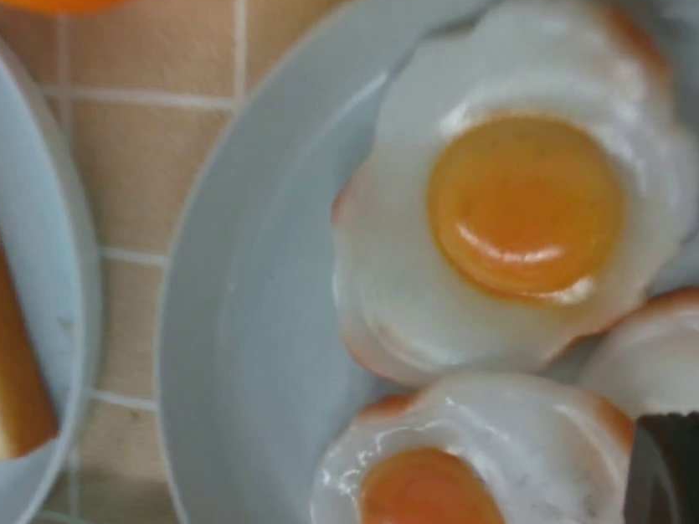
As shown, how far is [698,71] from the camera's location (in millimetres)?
143

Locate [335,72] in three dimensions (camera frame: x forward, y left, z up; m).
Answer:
(0.156, 0.003, 0.038)

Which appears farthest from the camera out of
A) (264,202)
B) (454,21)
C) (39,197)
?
(39,197)

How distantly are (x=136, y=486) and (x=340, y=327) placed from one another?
81mm

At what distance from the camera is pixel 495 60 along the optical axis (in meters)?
0.15

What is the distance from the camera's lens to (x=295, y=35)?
0.17 m

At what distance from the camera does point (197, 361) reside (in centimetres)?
18.1

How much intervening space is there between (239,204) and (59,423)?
0.09 metres

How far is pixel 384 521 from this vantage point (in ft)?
0.56

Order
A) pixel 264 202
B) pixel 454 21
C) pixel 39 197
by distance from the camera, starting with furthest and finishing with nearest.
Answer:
pixel 39 197 > pixel 264 202 > pixel 454 21

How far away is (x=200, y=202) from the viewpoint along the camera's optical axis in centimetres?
16.7

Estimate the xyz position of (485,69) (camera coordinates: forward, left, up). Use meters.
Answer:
(0.150, -0.027, 0.038)

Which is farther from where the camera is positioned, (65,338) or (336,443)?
(65,338)

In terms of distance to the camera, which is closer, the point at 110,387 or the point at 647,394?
the point at 647,394

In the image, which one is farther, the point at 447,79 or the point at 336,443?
the point at 336,443

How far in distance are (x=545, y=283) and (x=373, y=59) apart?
0.06 metres

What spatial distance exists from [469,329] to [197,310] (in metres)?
0.06

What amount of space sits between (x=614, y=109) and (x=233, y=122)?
0.08 m

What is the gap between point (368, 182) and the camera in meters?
0.17

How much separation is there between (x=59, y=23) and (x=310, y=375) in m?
0.11

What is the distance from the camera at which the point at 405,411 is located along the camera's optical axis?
0.17 meters

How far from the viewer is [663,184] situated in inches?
5.73

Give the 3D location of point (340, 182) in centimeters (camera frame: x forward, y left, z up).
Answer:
(16.9, 0.2, 1.8)
